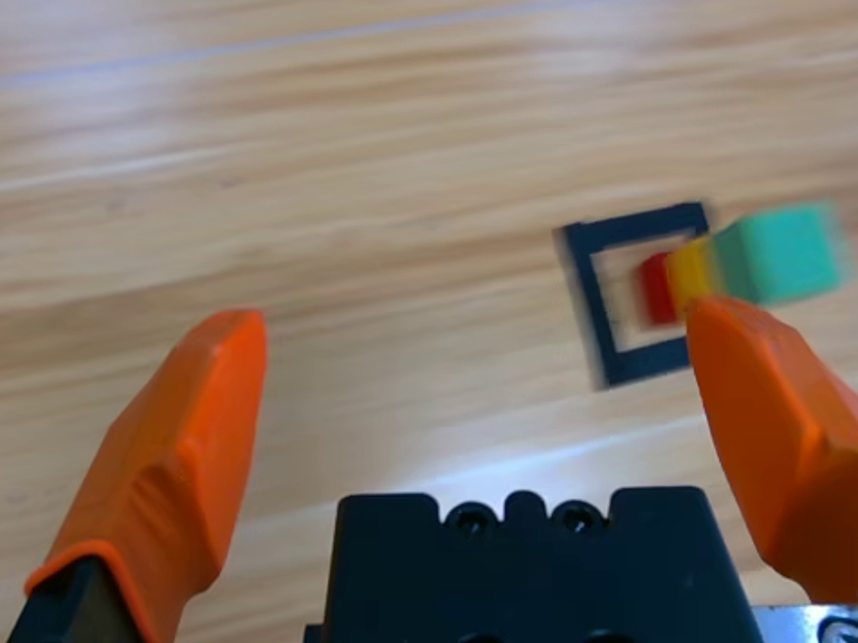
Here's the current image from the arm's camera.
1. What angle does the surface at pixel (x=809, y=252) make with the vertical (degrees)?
88
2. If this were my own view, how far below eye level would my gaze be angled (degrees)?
78
